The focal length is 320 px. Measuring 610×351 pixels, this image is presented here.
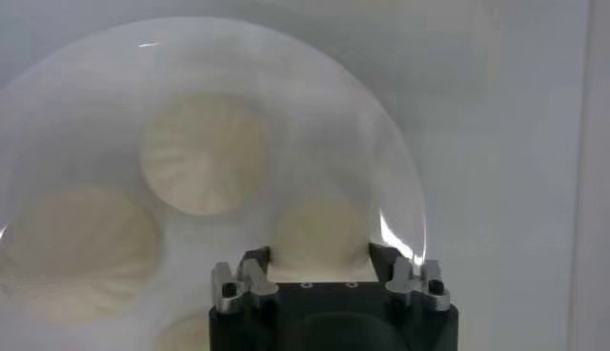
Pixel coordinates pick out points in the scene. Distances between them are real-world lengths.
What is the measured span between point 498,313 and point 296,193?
9.54 inches

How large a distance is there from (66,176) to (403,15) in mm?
276

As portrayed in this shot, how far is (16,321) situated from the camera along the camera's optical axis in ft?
0.61

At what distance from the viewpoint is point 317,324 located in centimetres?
13.4

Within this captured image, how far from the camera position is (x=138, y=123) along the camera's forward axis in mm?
201

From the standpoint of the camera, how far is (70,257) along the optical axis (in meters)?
0.19

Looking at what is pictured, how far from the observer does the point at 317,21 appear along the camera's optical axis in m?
0.24

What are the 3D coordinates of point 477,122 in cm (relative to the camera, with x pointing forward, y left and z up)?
(28.9, -15.7, 5.4)

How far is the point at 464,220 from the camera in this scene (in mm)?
290

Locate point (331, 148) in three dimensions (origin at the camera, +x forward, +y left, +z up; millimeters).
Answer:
(239, -18, 25)

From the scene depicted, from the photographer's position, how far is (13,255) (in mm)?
181

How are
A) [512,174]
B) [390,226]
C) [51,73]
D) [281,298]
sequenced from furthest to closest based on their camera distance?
[512,174] > [390,226] > [51,73] > [281,298]

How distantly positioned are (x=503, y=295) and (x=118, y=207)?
348 millimetres

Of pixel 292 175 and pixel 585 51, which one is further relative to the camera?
pixel 585 51

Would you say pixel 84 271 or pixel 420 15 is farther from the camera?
pixel 420 15

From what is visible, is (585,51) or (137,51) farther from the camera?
(585,51)

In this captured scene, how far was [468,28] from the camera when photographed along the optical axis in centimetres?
28.2

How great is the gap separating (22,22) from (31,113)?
0.06 meters

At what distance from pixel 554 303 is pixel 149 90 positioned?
42.9 cm

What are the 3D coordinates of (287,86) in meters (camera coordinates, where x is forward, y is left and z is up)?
(0.223, 0.014, 0.067)

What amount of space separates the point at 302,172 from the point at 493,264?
0.21 m

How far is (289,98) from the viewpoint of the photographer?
226mm

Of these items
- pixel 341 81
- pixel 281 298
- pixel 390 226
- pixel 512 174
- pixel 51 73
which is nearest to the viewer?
pixel 281 298
